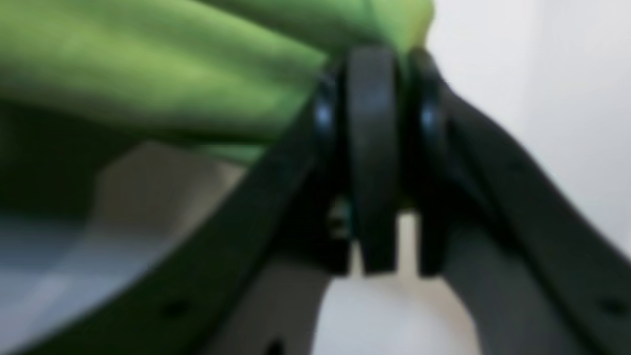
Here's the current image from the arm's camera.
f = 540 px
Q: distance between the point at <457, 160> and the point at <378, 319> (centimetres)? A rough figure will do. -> 14 centimetres.
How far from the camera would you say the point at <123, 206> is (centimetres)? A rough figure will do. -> 19 centimetres.
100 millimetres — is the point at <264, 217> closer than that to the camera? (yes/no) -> Yes.
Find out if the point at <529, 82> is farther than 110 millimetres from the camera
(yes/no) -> Yes.
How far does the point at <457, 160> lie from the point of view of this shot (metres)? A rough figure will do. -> 0.09 metres.
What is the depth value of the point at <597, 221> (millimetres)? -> 240 millimetres.
